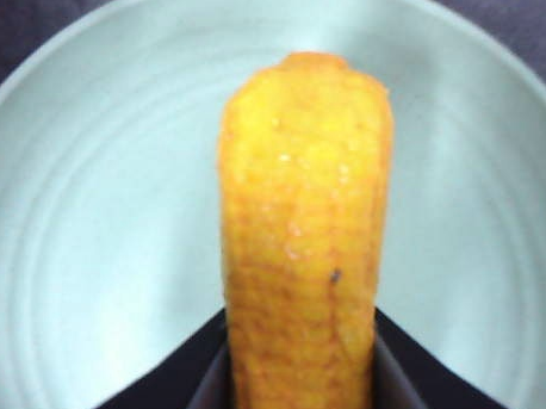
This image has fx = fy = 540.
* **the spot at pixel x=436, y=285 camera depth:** 16.8 cm
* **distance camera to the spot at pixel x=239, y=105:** 10.1 cm
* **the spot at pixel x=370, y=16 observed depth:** 15.8 cm
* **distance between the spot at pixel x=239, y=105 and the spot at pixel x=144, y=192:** 8.4 cm
